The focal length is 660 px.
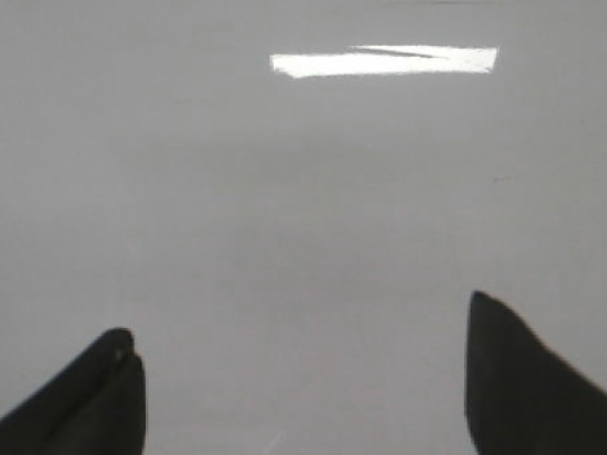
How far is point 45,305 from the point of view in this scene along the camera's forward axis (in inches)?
15.93

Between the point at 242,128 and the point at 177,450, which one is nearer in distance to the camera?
the point at 242,128

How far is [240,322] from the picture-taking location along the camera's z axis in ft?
1.319

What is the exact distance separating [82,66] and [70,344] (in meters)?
0.167

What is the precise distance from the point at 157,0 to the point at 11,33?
0.282 ft

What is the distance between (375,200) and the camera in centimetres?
38.5

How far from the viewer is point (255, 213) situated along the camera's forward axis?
38.9cm

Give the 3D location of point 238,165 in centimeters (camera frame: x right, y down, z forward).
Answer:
(-3.8, -3.6, 38.4)

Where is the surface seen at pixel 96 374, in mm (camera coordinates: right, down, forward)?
(-29, 21, 95)

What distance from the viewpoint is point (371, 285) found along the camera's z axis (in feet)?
1.293

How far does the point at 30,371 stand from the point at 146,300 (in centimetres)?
8.6

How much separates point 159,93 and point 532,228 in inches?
8.94

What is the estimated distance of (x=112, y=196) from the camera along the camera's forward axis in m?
0.390

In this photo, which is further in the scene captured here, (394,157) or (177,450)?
(177,450)

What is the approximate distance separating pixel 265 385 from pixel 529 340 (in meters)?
0.321

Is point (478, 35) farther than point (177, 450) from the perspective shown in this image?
No

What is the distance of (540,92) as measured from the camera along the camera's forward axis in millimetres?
369

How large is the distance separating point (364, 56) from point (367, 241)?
10.6 cm

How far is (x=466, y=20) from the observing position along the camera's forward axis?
36.4 centimetres

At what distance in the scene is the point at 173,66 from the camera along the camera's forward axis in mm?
375

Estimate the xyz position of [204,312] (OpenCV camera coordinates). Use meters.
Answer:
(-0.060, 0.051, 0.402)
